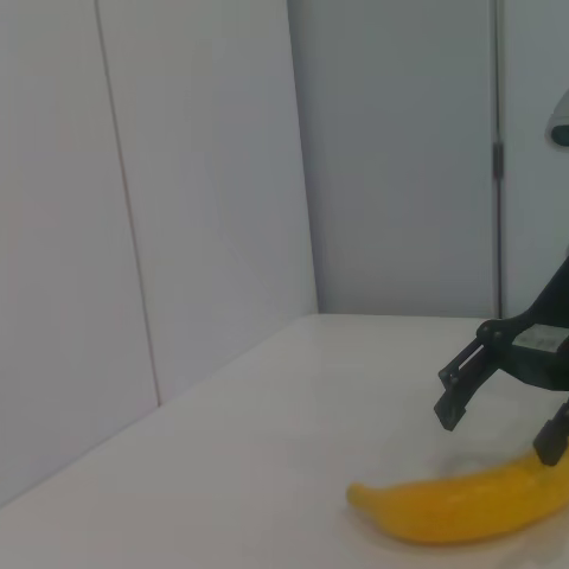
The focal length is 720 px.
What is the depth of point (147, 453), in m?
0.59
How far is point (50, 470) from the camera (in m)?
0.58
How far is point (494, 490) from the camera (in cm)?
42.9
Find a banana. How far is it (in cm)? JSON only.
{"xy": [492, 503], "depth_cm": 42.5}
